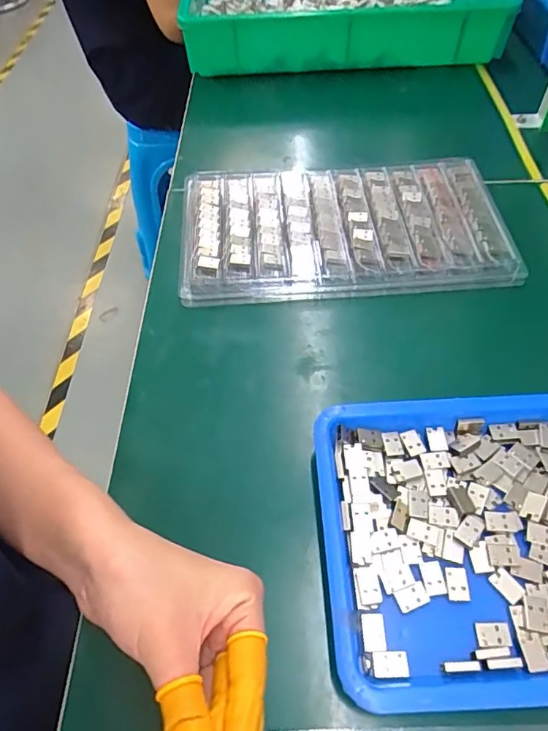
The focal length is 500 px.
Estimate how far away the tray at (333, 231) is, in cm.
47.4
